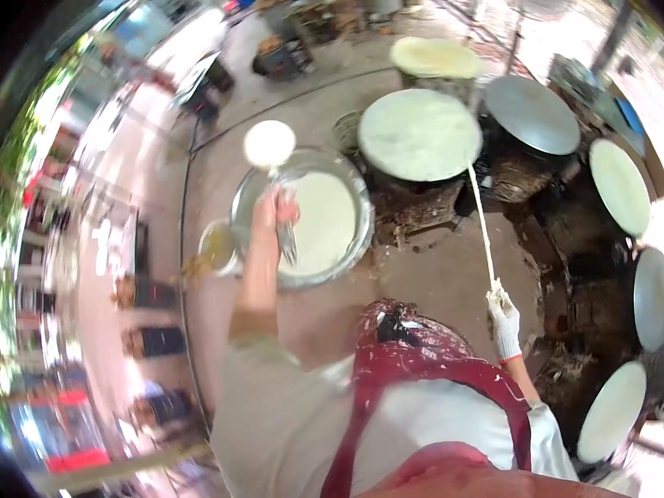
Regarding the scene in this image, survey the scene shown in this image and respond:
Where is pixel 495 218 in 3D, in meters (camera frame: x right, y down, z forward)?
(0.987, -0.203, 1.322)

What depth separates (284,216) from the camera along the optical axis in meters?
0.39

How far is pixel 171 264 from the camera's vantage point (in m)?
1.90

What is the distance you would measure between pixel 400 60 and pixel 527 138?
58.7 centimetres

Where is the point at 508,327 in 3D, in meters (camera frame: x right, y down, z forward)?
(0.351, 0.155, 0.405)

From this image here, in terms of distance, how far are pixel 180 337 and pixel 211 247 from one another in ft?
3.46

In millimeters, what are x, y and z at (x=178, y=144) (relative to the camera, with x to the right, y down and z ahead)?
(-1615, -1104, 2153)

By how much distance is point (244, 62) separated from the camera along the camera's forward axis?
193.6 centimetres

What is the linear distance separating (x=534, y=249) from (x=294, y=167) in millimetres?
1378

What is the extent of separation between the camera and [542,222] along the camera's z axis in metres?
0.97

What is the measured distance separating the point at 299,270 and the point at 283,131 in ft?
1.69

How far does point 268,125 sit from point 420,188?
1.533 feet

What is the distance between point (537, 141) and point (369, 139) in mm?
608

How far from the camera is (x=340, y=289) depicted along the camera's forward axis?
1.45 m

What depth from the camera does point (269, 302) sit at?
39.6 cm

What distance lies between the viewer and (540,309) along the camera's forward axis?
1.10 metres

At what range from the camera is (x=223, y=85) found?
2019mm

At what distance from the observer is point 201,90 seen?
2294mm
